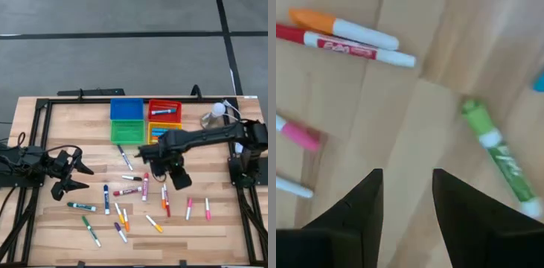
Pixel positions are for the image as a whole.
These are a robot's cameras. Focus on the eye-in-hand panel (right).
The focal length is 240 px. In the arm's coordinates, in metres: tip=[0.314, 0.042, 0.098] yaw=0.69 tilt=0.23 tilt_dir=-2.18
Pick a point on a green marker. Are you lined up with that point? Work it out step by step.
Green marker: at (499, 152)
Where the gripper would land: (425, 106)
Offset right in the picture ≈ 0.062 m
Offset up in the picture ≈ -0.030 m
Picture right, in the arm's axes = (cos(yaw), sin(yaw)) = (cos(0.69), sin(0.69)) = (0.771, 0.637)
Picture up, in the arm's axes = (-sin(yaw), cos(yaw)) = (-0.637, 0.771)
Move = offset right × picture right + offset up × picture up = 0.062 × (0.771, 0.637) + (-0.030) × (-0.637, 0.771) = (0.067, 0.016) m
Goal = tip + move = (0.314, 0.042) + (0.067, 0.016) = (0.381, 0.058) m
Length of the move = √(0.067² + 0.016²) = 0.069 m
Lined up (within 0.02 m)? 0.069 ≥ 0.02, so no
